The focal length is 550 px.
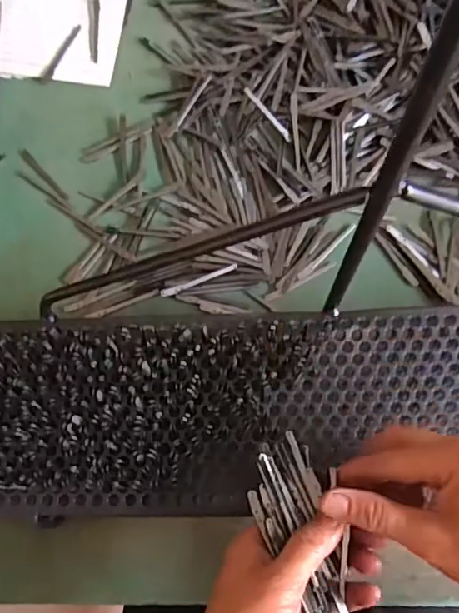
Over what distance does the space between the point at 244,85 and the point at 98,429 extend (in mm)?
338

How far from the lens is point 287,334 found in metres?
0.389

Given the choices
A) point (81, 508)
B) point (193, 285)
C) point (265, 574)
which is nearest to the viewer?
point (265, 574)

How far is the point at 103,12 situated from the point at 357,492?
0.510 m

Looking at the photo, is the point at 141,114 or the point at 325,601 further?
the point at 141,114

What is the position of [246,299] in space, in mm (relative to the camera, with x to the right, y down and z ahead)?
(14, -3, 474)

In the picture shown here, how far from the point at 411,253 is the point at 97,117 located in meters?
0.311

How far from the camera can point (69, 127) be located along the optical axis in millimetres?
541

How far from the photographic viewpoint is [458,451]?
281 millimetres

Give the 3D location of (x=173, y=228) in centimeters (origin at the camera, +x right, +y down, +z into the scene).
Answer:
(-5.0, -6.4, 49.5)

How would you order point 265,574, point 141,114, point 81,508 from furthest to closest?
point 141,114 > point 81,508 > point 265,574

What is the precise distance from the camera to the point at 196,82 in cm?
53.7

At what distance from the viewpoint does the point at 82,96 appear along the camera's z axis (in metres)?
0.550

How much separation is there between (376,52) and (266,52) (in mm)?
96

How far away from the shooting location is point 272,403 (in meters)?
0.382

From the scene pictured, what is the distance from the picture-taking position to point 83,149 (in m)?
0.535

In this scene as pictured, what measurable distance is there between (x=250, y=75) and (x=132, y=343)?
284mm

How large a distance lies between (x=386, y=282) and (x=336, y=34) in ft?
0.758

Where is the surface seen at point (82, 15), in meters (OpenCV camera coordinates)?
(-0.143, -0.272, 0.576)

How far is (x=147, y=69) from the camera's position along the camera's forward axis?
1.820 feet

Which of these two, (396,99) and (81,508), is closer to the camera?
(81,508)

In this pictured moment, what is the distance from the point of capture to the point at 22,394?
37.4cm

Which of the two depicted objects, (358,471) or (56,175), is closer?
(358,471)
